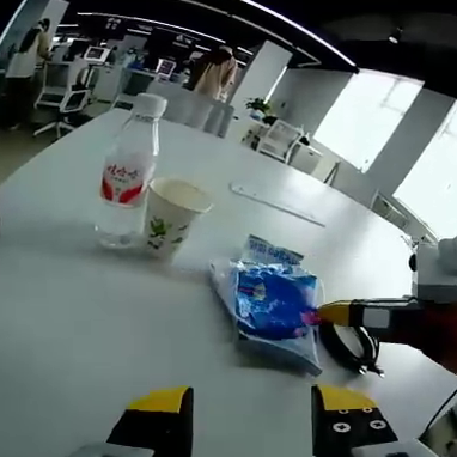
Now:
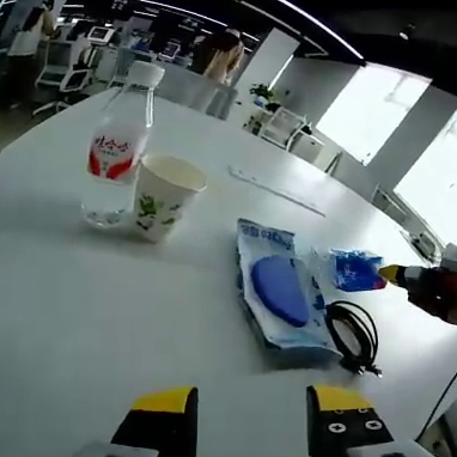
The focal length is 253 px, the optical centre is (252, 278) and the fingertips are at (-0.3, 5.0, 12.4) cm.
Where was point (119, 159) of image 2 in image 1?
[130, 185]
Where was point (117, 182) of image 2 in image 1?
[128, 206]
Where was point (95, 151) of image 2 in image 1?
[107, 178]
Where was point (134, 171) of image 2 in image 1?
[143, 196]
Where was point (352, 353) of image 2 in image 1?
[354, 355]
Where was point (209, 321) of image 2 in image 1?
[216, 332]
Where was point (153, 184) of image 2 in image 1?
[162, 207]
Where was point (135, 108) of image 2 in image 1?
[143, 137]
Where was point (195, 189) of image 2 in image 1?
[201, 210]
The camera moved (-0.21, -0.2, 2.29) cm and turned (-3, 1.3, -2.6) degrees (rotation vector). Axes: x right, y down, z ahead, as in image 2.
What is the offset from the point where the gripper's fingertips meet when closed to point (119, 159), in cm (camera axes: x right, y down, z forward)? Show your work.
In image 1: (130, 185)
Lens distortion: too large to triangulate
Depth by eye ≈ 18.2 cm
Right of the camera ≈ -11.8 cm
Down from the camera ≈ -10.4 cm
Offset = (right, down, depth) − fingertips = (-11.8, -10.4, 18.2) − (-0.3, 5.0, 12.4) = (-11.5, -15.4, 5.8) cm
Between the fingers? no
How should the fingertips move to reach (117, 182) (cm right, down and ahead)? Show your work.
In image 1: (128, 206)
Lens distortion: too large to triangulate
Depth by eye ≈ 19.9 cm
Right of the camera ≈ -12.5 cm
Down from the camera ≈ -8.9 cm
Offset = (right, down, depth) − fingertips = (-12.5, -8.9, 19.9) − (-0.3, 5.0, 12.4) = (-12.2, -13.9, 7.5) cm
Between the fingers? no
